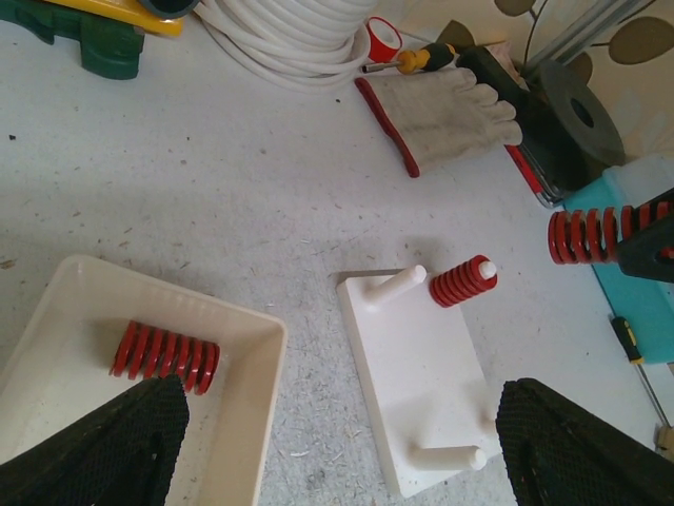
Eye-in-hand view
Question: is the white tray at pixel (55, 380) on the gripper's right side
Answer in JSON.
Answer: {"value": false}

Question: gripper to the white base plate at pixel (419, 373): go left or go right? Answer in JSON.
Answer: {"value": "right"}

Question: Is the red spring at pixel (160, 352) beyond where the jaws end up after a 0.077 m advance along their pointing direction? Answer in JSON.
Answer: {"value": true}

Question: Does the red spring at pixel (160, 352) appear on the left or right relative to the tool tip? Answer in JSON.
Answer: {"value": "left"}

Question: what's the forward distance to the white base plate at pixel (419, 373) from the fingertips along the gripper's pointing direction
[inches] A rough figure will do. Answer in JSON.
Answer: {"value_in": 7}

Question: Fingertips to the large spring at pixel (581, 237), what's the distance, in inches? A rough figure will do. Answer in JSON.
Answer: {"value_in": 5}

